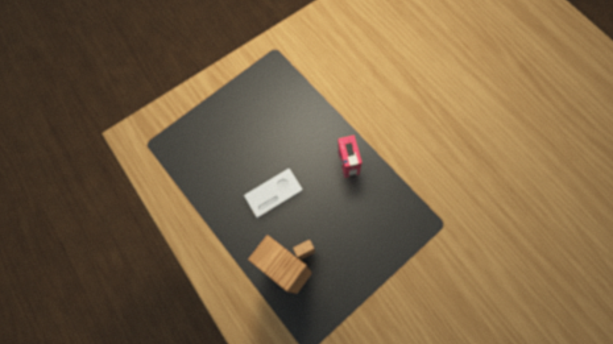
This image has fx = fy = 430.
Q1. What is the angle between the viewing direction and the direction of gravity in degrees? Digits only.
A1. 17

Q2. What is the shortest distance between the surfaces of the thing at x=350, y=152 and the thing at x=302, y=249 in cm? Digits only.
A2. 14.3

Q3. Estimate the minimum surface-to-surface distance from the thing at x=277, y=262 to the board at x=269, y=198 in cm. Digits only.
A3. 7.2

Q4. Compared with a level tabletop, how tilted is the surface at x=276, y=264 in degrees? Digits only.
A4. 0

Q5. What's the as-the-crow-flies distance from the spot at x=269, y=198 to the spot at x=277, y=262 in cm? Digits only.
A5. 21.4

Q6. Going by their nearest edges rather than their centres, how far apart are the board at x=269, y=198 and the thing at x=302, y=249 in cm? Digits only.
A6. 9.3

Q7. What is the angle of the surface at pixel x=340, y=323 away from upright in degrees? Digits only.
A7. 88

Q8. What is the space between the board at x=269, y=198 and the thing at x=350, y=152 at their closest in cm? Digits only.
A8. 8.6

